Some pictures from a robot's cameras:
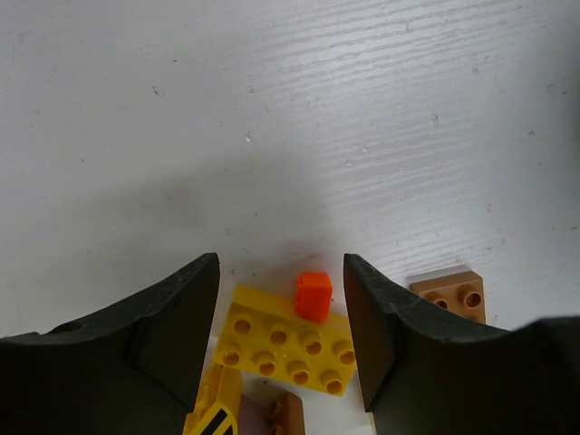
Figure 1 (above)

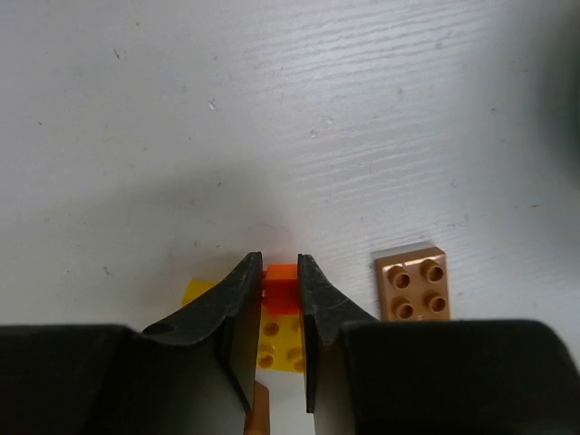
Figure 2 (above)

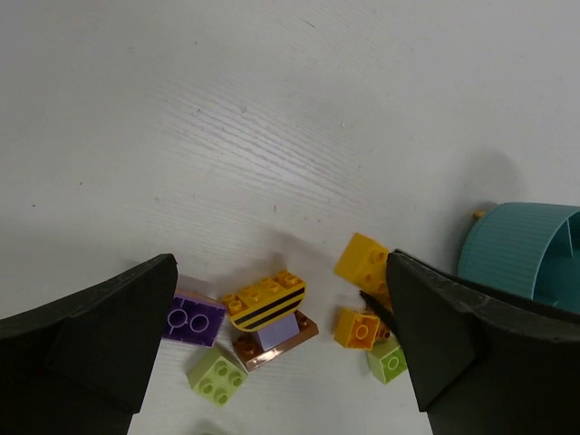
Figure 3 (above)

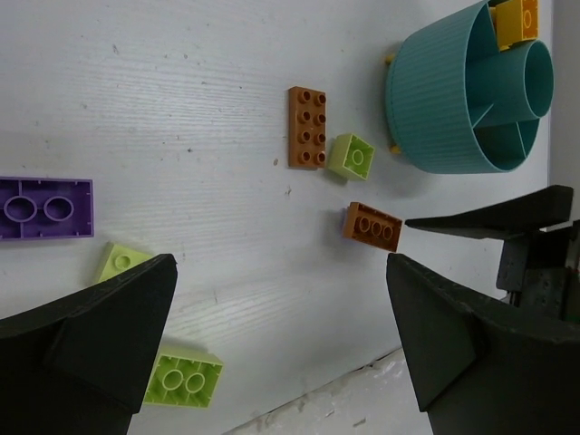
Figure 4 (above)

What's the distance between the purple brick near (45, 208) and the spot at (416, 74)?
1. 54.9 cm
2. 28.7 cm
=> 2.
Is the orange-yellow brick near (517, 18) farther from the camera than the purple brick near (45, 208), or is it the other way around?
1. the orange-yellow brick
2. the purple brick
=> 1.
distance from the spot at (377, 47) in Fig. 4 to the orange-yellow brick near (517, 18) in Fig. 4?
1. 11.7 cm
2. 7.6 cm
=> 1.
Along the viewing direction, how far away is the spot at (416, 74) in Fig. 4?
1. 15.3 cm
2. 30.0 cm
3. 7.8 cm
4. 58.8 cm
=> 2.
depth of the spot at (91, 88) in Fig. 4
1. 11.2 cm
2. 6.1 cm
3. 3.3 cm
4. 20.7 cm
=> 4.
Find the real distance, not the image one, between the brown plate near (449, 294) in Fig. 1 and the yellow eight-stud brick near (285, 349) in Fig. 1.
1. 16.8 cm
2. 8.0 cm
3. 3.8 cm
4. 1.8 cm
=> 2.
